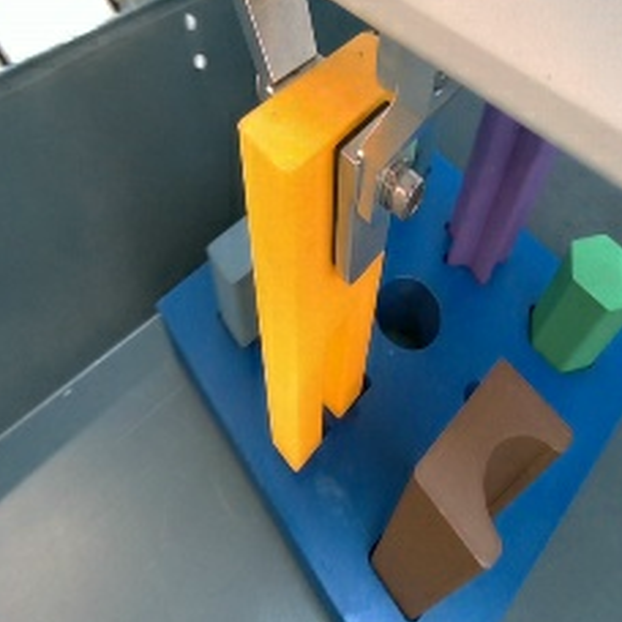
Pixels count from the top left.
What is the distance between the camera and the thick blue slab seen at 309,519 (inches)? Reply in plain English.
9 inches, roughly.
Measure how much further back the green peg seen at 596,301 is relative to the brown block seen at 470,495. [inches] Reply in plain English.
Close to 4 inches.
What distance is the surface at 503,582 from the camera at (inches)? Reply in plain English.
Somewhere near 8 inches.
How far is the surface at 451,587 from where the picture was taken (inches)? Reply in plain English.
About 6 inches.
